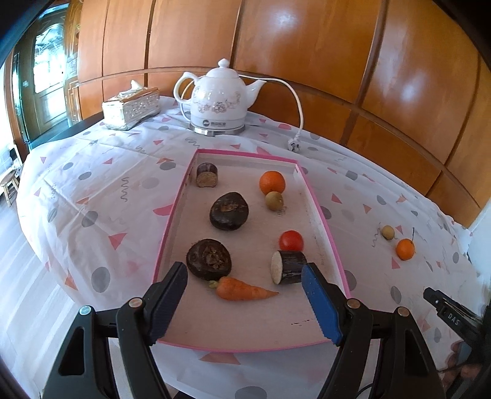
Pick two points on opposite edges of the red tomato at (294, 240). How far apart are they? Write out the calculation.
Real size ≈ 3.0 cm
Opposite edges: (278, 239), (303, 241)
Size in the image = √((303 - 278)² + (241 - 239)²) = 25 px
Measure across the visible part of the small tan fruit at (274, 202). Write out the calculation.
Real size ≈ 2.7 cm
Opposite edges: (274, 191), (274, 211)
Size in the image = 211 - 191 = 20 px
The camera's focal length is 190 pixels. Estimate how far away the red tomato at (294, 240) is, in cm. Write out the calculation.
Depth = focal length × real size / size in the image = 190 × 3.0 / 25 = 22.8 cm
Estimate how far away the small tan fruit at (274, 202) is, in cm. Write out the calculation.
Depth = focal length × real size / size in the image = 190 × 2.7 / 20 = 25.6 cm
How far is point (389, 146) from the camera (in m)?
0.412
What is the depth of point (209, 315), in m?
0.156
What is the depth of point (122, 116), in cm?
39.8
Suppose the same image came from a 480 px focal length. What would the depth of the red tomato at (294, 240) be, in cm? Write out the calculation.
Depth = focal length × real size / size in the image = 480 × 3.0 / 25 = 57.6 cm
